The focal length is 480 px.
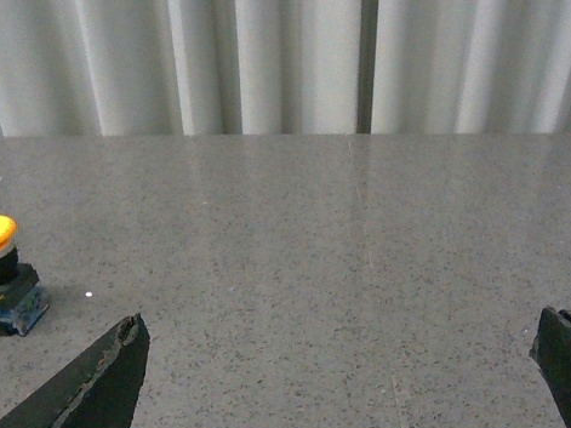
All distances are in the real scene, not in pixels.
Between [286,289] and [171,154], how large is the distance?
0.30 metres

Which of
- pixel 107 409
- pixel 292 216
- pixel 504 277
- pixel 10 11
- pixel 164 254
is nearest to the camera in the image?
pixel 107 409

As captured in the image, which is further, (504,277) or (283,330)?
(504,277)

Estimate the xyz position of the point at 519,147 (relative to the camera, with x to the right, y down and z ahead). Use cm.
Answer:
(29.5, -8.4, 60.5)

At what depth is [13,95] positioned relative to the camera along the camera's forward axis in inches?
25.20

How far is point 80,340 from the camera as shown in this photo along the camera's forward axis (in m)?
0.32

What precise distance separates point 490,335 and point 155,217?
307mm

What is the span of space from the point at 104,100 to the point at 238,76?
0.590 feet

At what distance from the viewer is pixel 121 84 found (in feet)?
2.12

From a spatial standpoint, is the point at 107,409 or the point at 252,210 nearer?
the point at 107,409

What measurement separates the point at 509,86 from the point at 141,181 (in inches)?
19.64

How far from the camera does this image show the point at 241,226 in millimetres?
445

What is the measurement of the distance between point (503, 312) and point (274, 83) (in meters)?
0.43

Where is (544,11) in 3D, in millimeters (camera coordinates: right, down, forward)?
(332, -259, 612)

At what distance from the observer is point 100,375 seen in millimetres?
78

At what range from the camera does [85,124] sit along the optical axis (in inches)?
27.42

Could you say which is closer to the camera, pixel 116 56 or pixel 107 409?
pixel 107 409

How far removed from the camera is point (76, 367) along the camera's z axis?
3.12 inches

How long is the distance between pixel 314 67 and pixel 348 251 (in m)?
0.33

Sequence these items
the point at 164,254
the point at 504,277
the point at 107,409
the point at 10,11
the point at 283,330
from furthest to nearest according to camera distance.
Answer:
the point at 10,11, the point at 164,254, the point at 504,277, the point at 283,330, the point at 107,409

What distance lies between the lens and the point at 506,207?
1.539 feet

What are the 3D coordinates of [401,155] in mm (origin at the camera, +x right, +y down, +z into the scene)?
(141, -70, 585)

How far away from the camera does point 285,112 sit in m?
0.68
